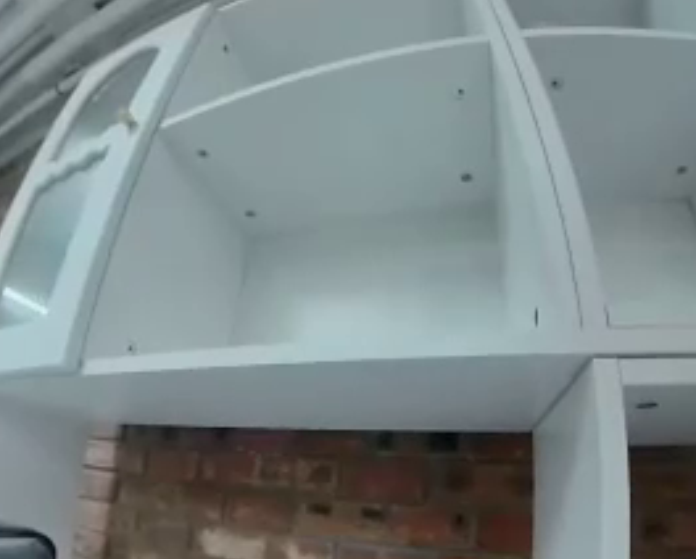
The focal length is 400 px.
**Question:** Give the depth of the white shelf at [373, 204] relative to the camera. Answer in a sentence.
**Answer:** From the viewpoint of this photo, the white shelf at [373, 204] is 56.6 centimeters away.

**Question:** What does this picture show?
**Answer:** It shows an empty white cabinet with its glass-paneled door open, seen from below, with a brick wall underneath.

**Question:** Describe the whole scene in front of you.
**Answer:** I'm looking up at a white cabinet unit with empty shelves and an open door that has glass panels. More white compartments are on the right, and a reddish-brown brick wall shows below. Pale pipes or beams run across the upper left corner.

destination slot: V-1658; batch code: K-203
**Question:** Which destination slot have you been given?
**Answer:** Slot V-1658

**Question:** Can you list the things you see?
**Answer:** I see white cabinets with shelves, an open door with glass panels, a brick wall, and a dark object in the bottom left corner.

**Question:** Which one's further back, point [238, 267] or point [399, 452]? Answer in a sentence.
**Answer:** Out of point [238, 267] and point [399, 452], the one further from the camera is point [238, 267].

